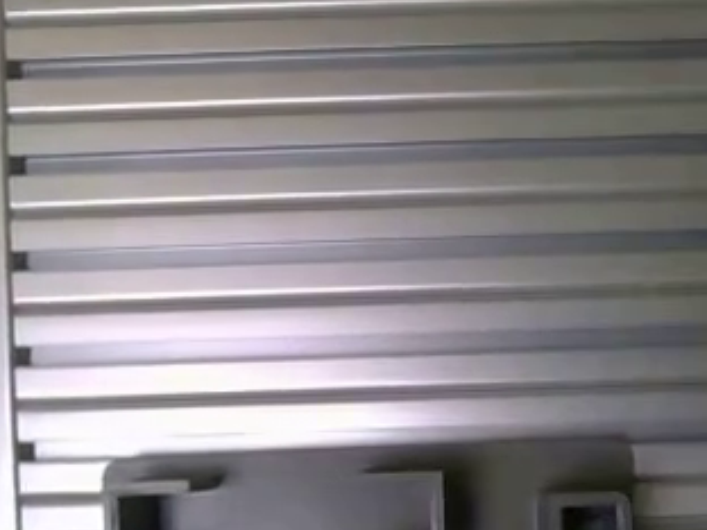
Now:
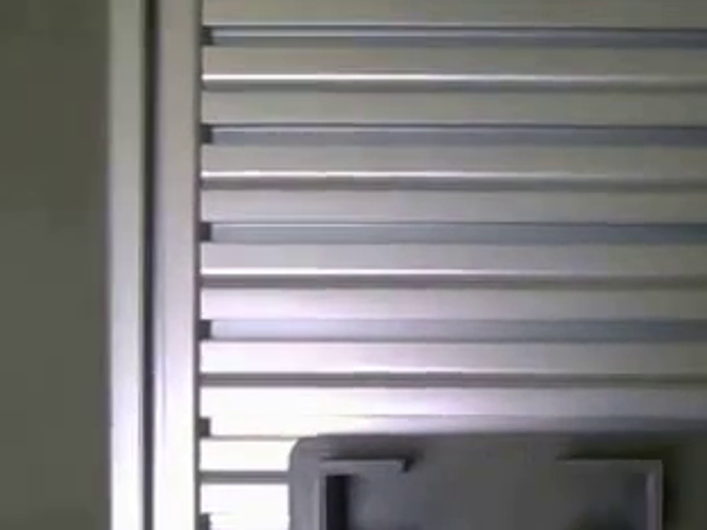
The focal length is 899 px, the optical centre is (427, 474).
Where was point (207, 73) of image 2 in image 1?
[13, 106]
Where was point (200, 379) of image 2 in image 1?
[18, 405]
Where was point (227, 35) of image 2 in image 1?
[33, 68]
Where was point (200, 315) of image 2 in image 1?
[15, 343]
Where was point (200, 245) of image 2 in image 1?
[13, 275]
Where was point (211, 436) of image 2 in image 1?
[33, 459]
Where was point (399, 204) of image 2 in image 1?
[205, 228]
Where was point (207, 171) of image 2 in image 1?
[16, 202]
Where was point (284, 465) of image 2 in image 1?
[98, 486]
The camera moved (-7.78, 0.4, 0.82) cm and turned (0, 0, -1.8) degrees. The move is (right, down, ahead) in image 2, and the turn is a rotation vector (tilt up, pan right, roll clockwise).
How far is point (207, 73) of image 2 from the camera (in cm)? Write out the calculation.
Same point in image 1: (13, 106)
Lens distortion: small
Corrected for the turn = (13, 106) rotated by (0, 0, 1.8) degrees = (25, 93)
Shift in x = 25 - 207 = -182 px
Pixels from centre = 25 - 427 = -402 px
Depth = (focal length * move right - pixels from centre * move ahead) / shift = (899 * (-7.78) - (-402) * 0.82) / (-182) = (-6994.22 - (-329.64)) / (-182) = -6664.58 / (-182) = 36.6 cm
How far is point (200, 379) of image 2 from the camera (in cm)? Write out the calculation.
Same point in image 1: (18, 405)
Lens distortion: small
Corrected for the turn = (18, 405) rotated by (0, 0, 1.8) degrees = (20, 392)
Shift in x = 20 - 200 = -180 px
Pixels from centre = 20 - 427 = -407 px
Depth = (focal length * move right - pixels from centre * move ahead) / shift = (899 * (-7.78) - (-407) * 0.82) / (-180) = (-6994.22 - (-333.74)) / (-180) = -6660.48 / (-180) = 37.0 cm
